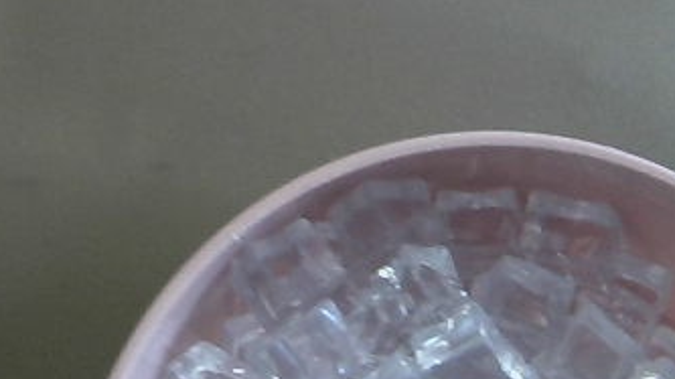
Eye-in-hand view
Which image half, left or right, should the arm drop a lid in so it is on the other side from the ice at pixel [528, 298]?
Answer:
left
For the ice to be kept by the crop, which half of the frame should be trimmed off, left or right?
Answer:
left
